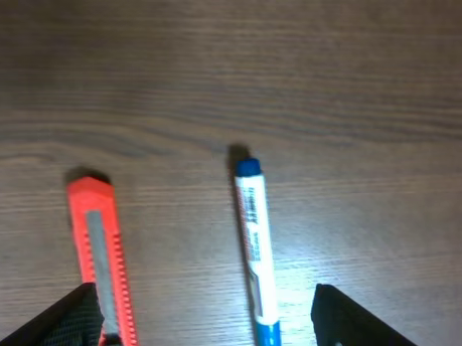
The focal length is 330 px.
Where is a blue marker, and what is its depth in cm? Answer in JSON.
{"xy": [254, 250], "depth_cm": 18.8}
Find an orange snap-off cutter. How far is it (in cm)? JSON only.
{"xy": [104, 267], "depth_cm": 18.3}
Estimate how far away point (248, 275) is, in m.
0.204
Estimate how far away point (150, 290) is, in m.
0.198
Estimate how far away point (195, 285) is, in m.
0.201
